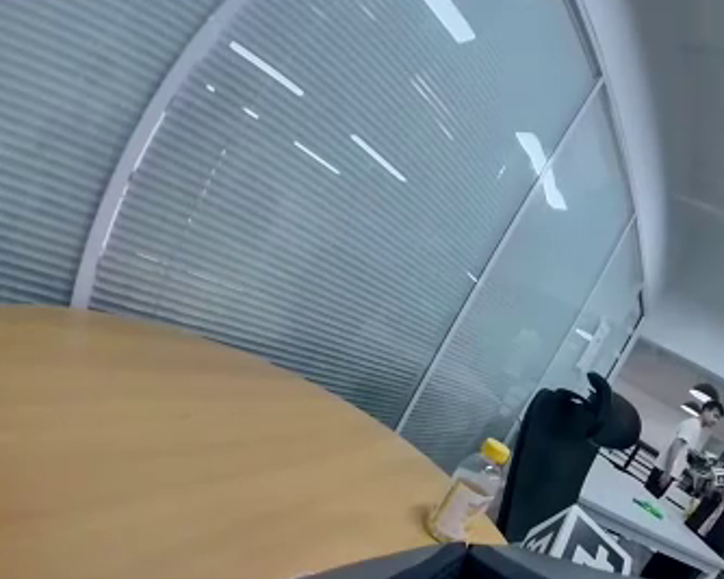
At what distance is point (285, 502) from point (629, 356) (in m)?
4.21

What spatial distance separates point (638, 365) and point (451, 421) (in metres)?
3.33

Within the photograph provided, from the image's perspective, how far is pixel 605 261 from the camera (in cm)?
175.9

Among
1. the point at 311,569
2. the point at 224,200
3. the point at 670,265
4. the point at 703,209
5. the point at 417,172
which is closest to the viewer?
the point at 311,569

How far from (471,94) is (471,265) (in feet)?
1.86

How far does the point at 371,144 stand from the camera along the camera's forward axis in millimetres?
869

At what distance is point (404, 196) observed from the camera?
96.1cm

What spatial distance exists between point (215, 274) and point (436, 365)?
2.748 feet

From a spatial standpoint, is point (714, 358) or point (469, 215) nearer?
point (469, 215)

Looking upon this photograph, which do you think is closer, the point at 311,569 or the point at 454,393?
the point at 311,569

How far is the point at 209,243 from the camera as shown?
75.9 centimetres

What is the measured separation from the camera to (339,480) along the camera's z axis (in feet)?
1.48

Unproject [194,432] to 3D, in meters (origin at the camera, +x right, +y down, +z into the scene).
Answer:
(-0.245, 0.182, 0.434)

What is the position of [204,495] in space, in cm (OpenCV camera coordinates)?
(-19.2, 21.3, 32.5)

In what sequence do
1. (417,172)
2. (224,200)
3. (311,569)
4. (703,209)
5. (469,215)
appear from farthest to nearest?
(703,209) > (469,215) > (417,172) > (224,200) > (311,569)

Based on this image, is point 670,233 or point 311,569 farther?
point 670,233

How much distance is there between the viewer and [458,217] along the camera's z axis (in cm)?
108.0

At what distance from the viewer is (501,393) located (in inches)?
62.44

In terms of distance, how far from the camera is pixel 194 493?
1.054 ft

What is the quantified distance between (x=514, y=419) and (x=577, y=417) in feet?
4.27

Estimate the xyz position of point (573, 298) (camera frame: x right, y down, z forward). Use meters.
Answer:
(1.206, -0.008, 1.669)

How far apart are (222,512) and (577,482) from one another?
2.959 feet

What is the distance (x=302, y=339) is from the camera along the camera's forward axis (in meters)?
0.94
